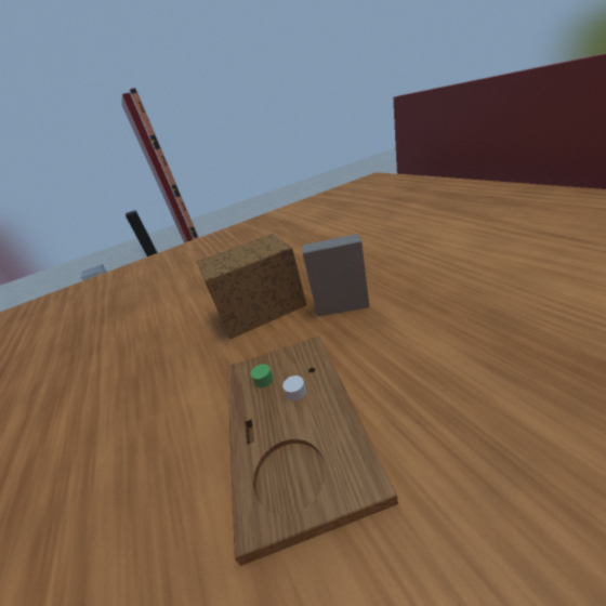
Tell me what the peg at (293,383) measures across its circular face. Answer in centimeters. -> 1.3 cm
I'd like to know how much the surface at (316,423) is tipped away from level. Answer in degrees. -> 0°
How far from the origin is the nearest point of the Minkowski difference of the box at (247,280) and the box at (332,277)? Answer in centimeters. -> 1.1 cm
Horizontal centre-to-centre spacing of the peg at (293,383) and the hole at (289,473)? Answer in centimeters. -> 5.0 cm
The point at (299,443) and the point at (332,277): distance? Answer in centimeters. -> 12.8 cm
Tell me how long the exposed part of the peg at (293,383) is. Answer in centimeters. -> 0.8 cm
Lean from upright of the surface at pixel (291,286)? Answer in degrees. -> 0°
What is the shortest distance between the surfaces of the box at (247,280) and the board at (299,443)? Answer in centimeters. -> 4.3 cm
